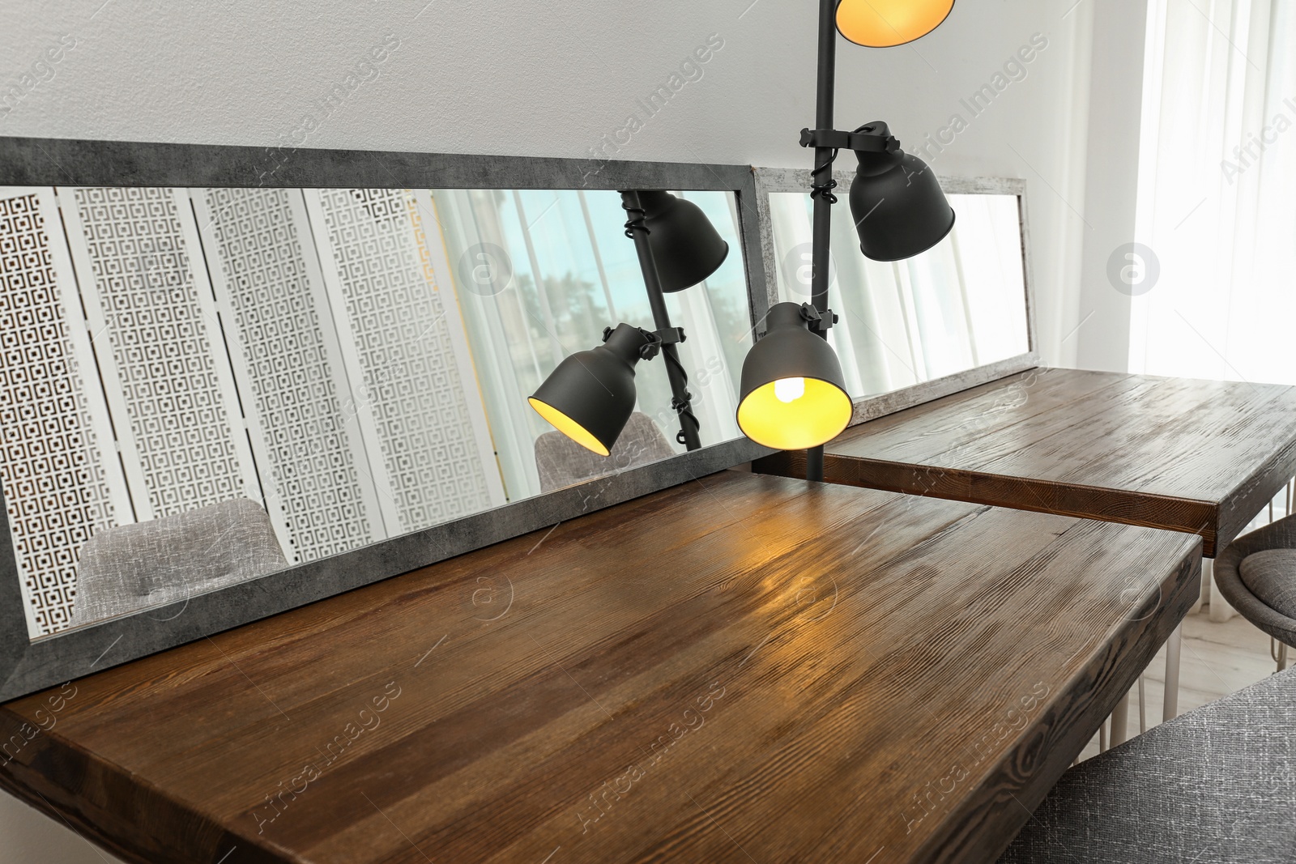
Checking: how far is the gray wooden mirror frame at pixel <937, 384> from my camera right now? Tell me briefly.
I'd say 2.47 m.
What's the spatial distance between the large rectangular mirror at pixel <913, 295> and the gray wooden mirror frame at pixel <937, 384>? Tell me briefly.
roughly 0.21 m
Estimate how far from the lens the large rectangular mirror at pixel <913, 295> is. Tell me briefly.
Maybe 2.42 m.
